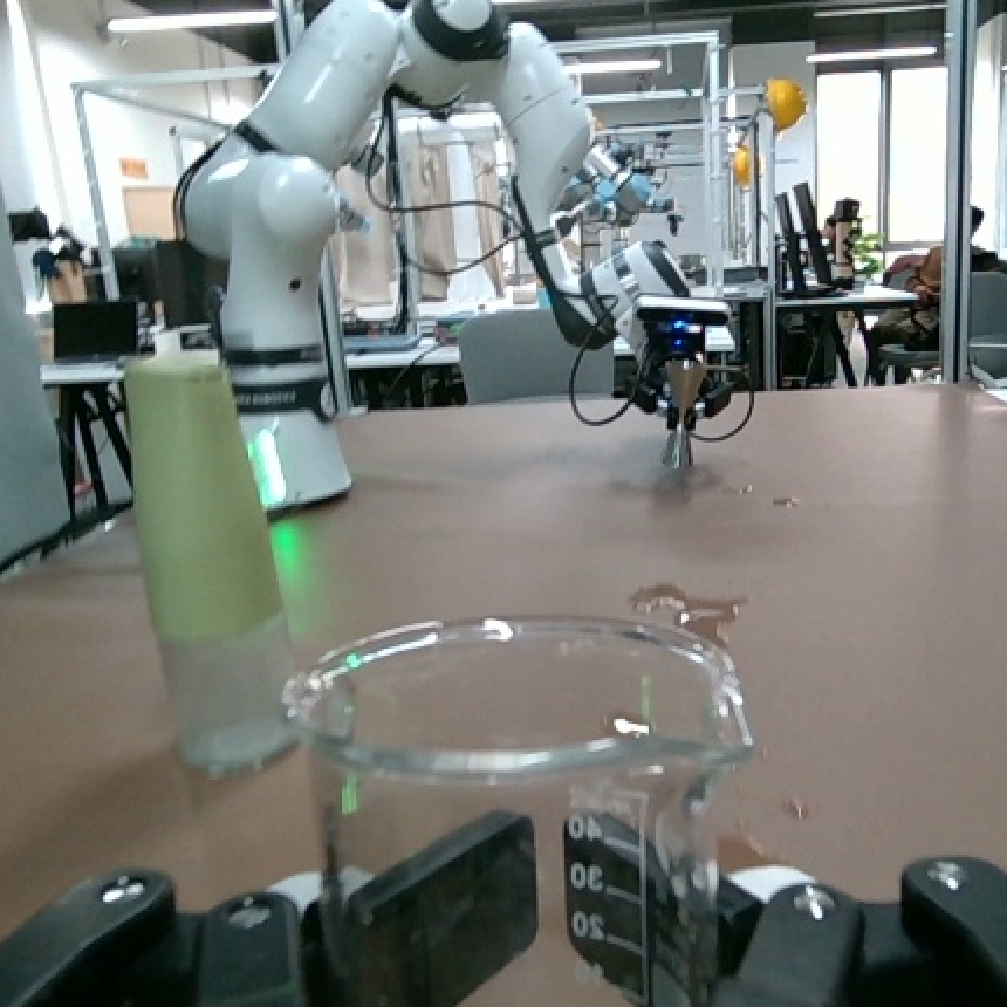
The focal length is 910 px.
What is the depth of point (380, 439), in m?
1.476
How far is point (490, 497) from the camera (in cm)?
107.9
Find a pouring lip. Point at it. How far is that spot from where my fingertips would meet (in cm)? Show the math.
Where the fingertips would meet: at (557, 815), depth ≈ 16.4 cm
Pouring lip: at (729, 745), depth ≈ 10.9 cm
Forward = object depth − fingertip depth = 10.9 − 16.4 = -5.5 cm
Right of the fingertips ≈ 2.4 cm
Down from the fingertips ≈ -2.8 cm
Distance = √(forward² + right² + down²) = √((-5.5)² + 2.4² + (-2.8)²) = 6.6 cm
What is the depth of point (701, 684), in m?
0.122
